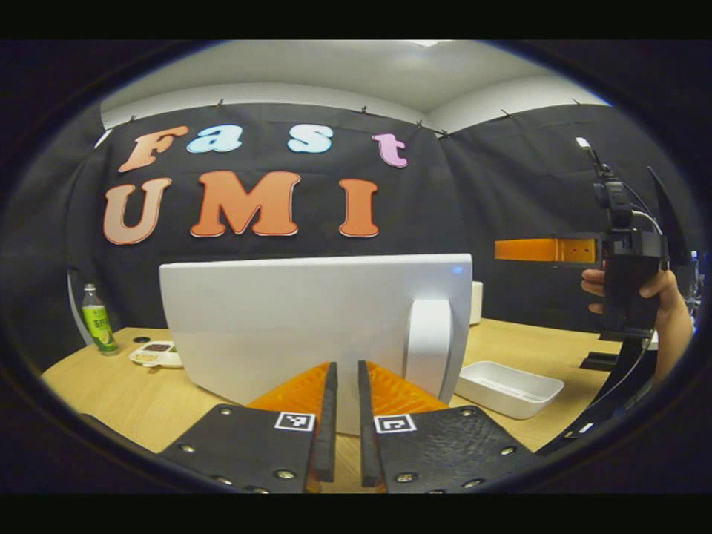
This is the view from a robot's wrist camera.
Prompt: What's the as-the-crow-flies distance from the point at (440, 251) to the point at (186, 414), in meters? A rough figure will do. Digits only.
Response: 0.92

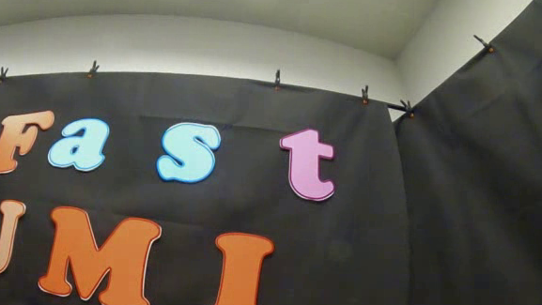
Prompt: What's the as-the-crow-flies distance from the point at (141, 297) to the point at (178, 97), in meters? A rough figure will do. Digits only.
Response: 0.77

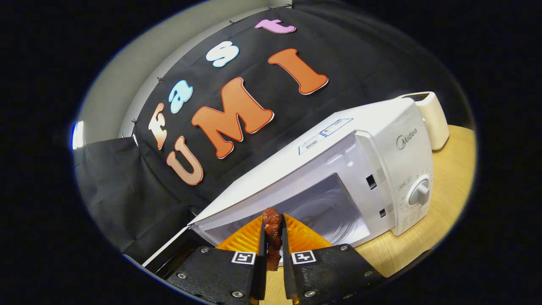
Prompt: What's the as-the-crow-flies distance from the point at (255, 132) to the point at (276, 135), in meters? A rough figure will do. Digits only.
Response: 0.09

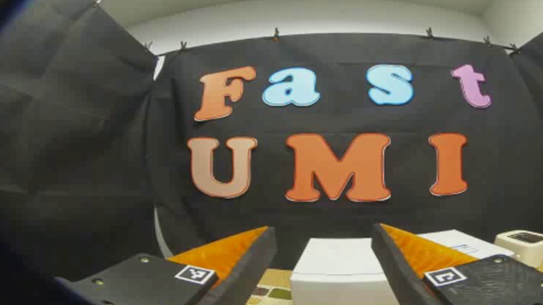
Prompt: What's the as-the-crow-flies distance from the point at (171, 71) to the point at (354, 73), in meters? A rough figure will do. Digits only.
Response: 0.78

